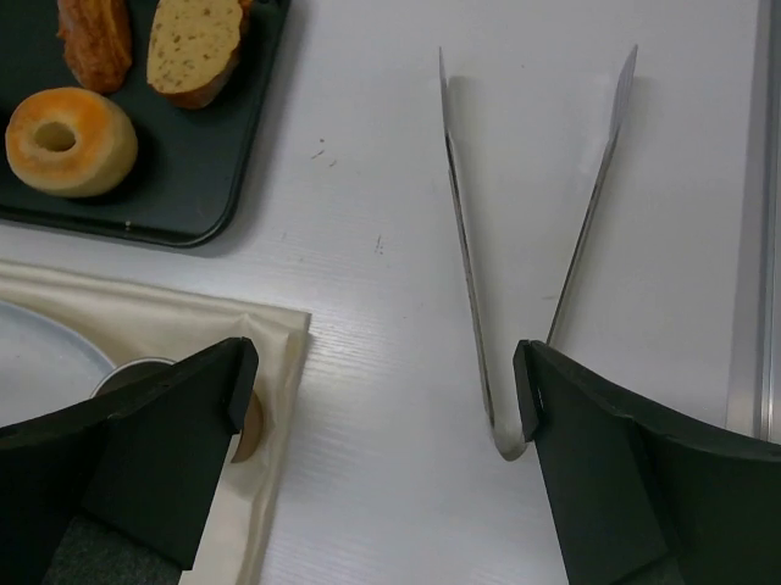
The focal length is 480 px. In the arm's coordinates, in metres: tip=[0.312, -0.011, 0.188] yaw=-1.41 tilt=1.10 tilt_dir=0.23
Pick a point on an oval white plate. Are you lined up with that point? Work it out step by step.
Oval white plate: at (53, 368)
Where the gripper would land if lowered straight down: (430, 375)
Offset right in the image ≈ -0.271 m
Offset up in the image ≈ 0.003 m
Image right, in the arm's axes = (cos(yaw), sin(yaw)) = (cos(-1.41), sin(-1.41)) = (0.160, -0.987)
Image up, in the arm's axes = (-sin(yaw), cos(yaw)) = (0.987, 0.160)
Move = offset right × image right + offset up × image up = -0.271 × (0.160, -0.987) + 0.003 × (0.987, 0.160) = (-0.040, 0.268) m
New position = tip + move = (0.312, -0.011) + (-0.040, 0.268) = (0.272, 0.257) m
Length of the move = √((-0.040)² + 0.268²) = 0.271 m
Lined up (within 0.02 m)? 0.271 ≥ 0.02, so no
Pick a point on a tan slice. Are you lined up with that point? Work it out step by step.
Tan slice: at (197, 33)
Where the gripper would land if lowered straight down: (430, 375)
Offset right in the image ≈ -0.174 m
Offset up in the image ≈ 0.257 m
Image right, in the arm's axes = (cos(yaw), sin(yaw)) = (cos(-1.41), sin(-1.41)) = (0.160, -0.987)
Image up, in the arm's axes = (-sin(yaw), cos(yaw)) = (0.987, 0.160)
Move = offset right × image right + offset up × image up = -0.174 × (0.160, -0.987) + 0.257 × (0.987, 0.160) = (0.226, 0.213) m
New position = tip + move = (0.312, -0.011) + (0.226, 0.213) = (0.538, 0.202) m
Length of the move = √(0.226² + 0.213²) = 0.311 m
Lined up (within 0.02 m)? 0.311 ≥ 0.02, so no
